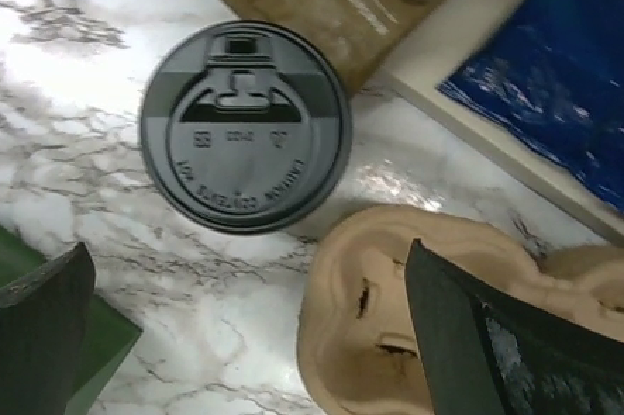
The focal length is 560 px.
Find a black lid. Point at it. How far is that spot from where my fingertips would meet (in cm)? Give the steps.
Where the fingertips would meet: at (247, 260), depth ≈ 14.9 cm
Black lid: at (245, 125), depth ≈ 22.3 cm
Forward = object depth - fingertip depth = 22.3 - 14.9 = 7.4 cm
Right of the fingertips ≈ -0.4 cm
Down from the fingertips ≈ -4.4 cm
Total distance = √(forward² + right² + down²) = √(7.4² + (-0.4)² + (-4.4)²) = 8.6 cm
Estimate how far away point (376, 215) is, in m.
0.250
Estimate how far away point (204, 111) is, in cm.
22.5
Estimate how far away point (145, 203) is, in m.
0.346
